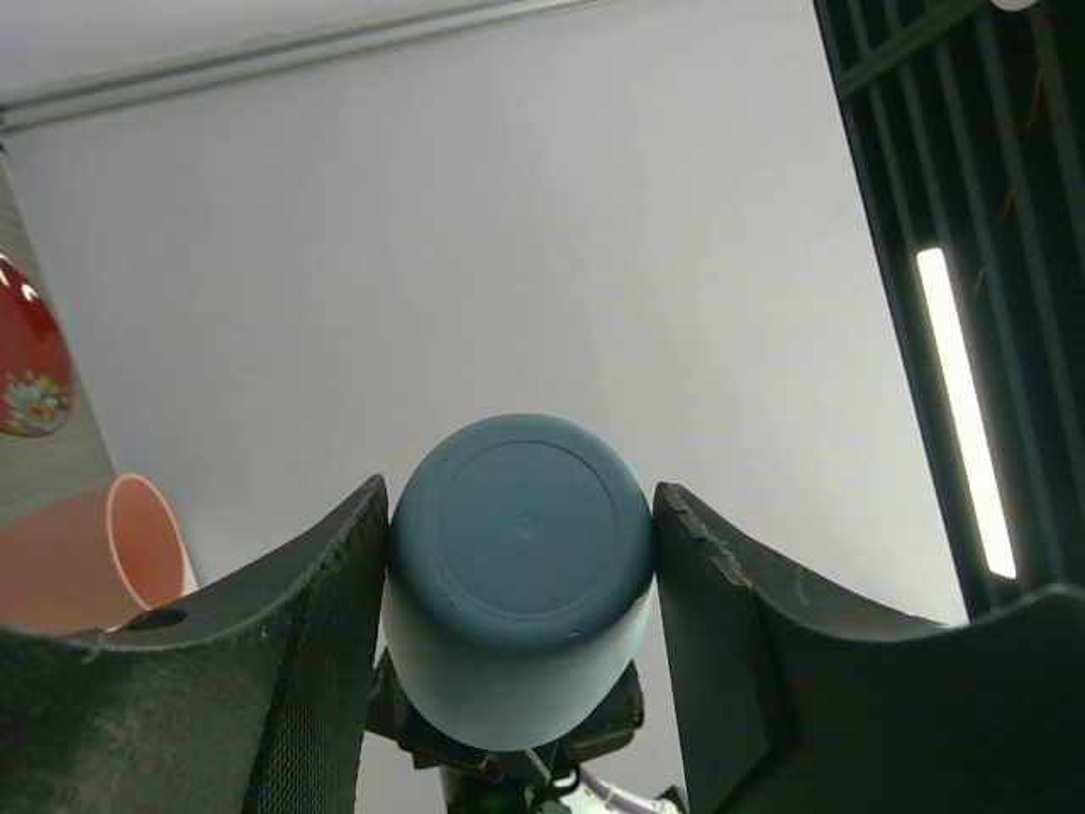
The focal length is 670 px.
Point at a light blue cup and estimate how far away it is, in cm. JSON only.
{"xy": [521, 563], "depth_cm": 13.0}
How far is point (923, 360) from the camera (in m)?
2.969
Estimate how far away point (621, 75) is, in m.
0.795
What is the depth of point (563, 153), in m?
0.790
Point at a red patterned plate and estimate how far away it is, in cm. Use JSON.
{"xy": [36, 363], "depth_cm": 49.2}
